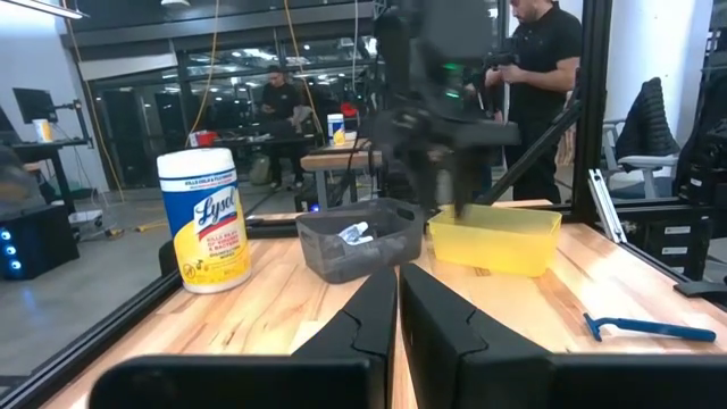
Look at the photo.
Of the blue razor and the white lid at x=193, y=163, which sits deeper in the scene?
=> The more distant is the white lid.
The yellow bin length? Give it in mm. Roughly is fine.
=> About 187 mm.
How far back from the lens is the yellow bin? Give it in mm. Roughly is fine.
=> Close to 547 mm.
